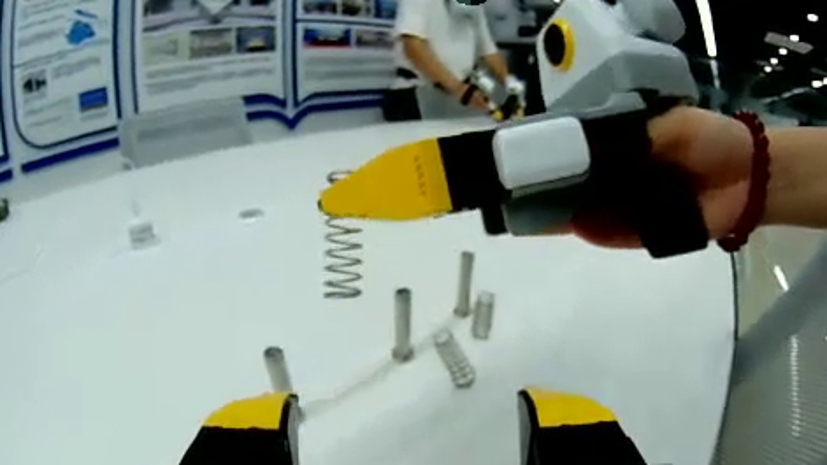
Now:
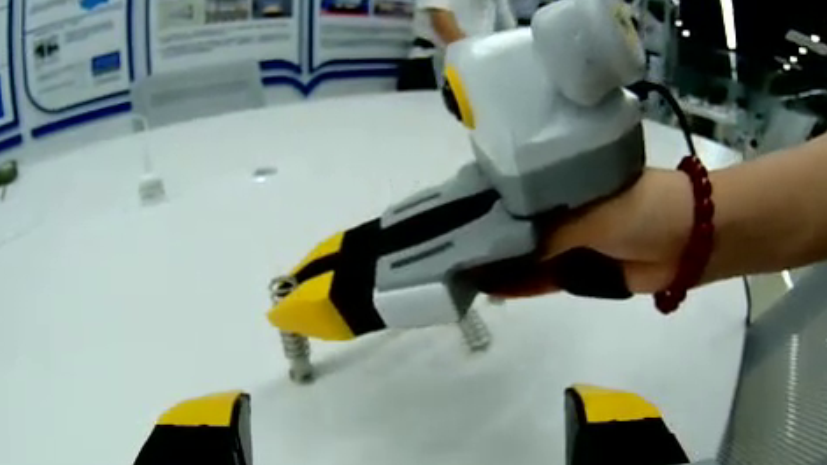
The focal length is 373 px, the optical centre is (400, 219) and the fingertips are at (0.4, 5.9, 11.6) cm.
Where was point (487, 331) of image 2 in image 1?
[471, 368]
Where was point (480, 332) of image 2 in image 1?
[465, 369]
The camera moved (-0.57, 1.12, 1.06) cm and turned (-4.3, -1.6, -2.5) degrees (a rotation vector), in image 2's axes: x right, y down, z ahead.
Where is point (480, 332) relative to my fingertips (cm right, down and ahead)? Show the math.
Match in image 1: (465, 369)
Lens distortion: small
Without the rotation = (465, 369) rotated by (4.3, 1.6, 2.5) degrees = (468, 341)
Disparity in x = 468 - 480 = -12 px
Pixels from centre = 468 - 400 = 68 px
Depth = (focal length * move right - pixels from centre * move ahead) / disparity = (373 * (-0.57) - 68 * 1.06) / (-12) = (-212.61 - 72.08) / (-12) = -284.69 / (-12) = 23.7 cm
Right of the camera: about 5.3 cm
Down from the camera: about 7.6 cm
From the fingertips = (right, down, depth) - fingertips = (5.3, 7.6, 23.7) - (0.4, 5.9, 11.6) = (4.9, 1.7, 12.1) cm
Between the fingers? no
